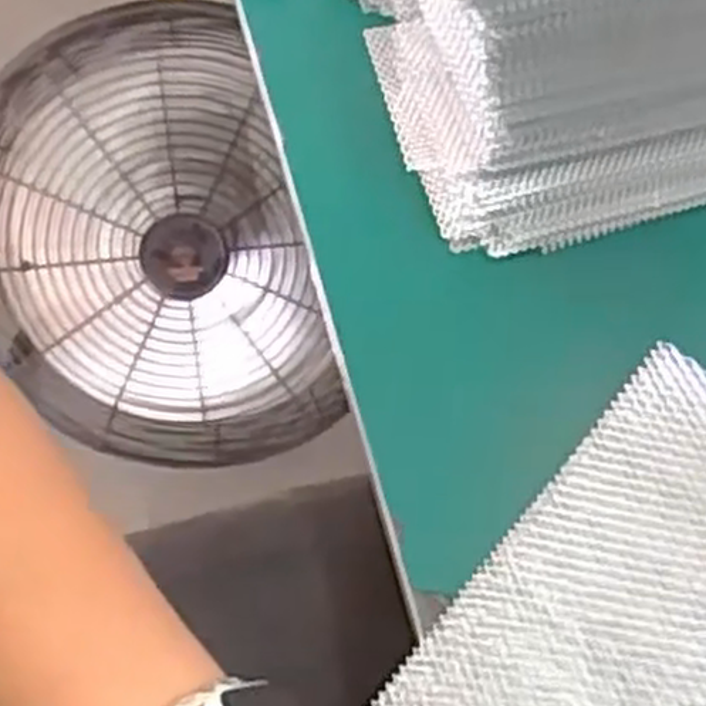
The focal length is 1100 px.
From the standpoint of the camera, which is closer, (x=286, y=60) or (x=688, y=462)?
(x=688, y=462)

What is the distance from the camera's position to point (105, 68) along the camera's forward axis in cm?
105.6

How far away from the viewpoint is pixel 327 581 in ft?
1.69

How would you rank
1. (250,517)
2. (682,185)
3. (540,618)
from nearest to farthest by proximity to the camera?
(540,618) → (682,185) → (250,517)

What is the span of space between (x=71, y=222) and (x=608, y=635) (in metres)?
0.78

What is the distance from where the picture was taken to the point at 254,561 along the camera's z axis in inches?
20.51

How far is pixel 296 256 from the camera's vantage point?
1.04 metres

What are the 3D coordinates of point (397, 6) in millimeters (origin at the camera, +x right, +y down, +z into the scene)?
(23, -178, 558)

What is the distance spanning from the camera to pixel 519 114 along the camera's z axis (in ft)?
1.40

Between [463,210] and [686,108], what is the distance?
105 millimetres

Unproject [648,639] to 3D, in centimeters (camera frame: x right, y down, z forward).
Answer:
(10.6, 10.2, 38.6)

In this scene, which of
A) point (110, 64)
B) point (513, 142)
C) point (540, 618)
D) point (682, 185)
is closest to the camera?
point (540, 618)

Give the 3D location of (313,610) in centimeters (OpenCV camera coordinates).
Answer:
(-1.7, 11.8, 51.3)

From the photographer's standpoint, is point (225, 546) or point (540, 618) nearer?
point (540, 618)

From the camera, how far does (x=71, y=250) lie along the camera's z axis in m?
1.05

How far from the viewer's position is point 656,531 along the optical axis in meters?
0.40

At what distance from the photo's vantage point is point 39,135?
41.11 inches

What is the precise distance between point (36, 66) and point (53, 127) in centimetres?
7.7

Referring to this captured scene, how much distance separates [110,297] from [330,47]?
54.1 cm

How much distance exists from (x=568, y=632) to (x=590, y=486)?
55mm

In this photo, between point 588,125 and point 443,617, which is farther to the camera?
point 588,125

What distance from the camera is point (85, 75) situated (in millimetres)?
1058
